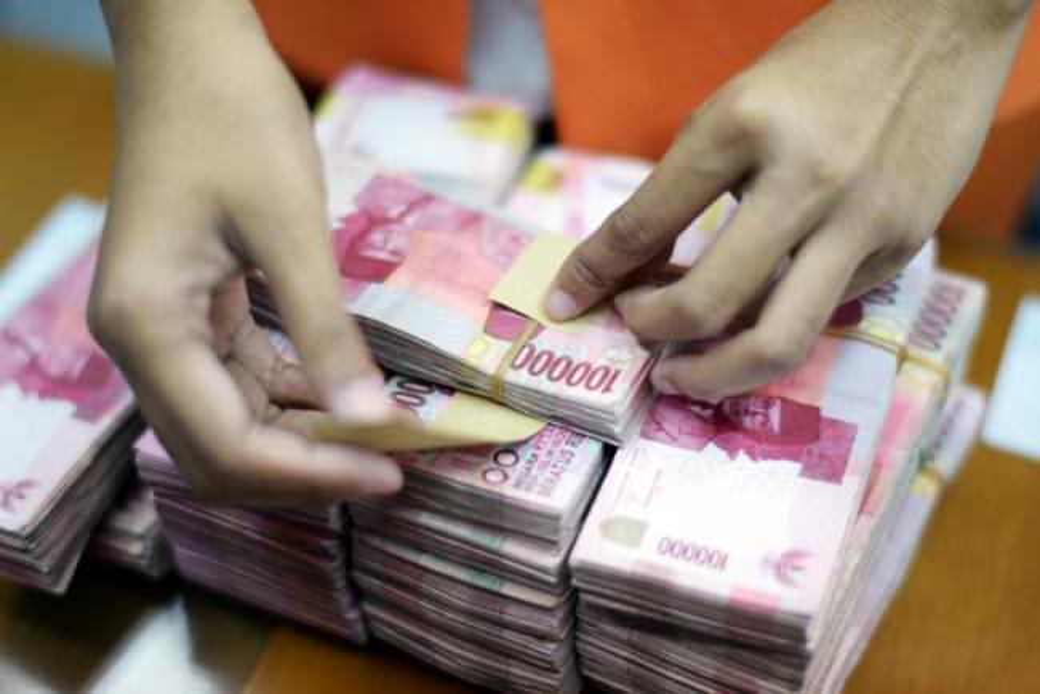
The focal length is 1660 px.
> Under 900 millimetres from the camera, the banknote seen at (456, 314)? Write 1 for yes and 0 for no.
1
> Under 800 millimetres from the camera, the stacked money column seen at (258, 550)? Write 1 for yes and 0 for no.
1
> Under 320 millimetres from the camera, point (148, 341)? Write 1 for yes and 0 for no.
0
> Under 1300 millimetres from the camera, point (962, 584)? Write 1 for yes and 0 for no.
1
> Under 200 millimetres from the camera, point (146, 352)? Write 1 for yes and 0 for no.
0
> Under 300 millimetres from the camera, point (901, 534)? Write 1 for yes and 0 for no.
0
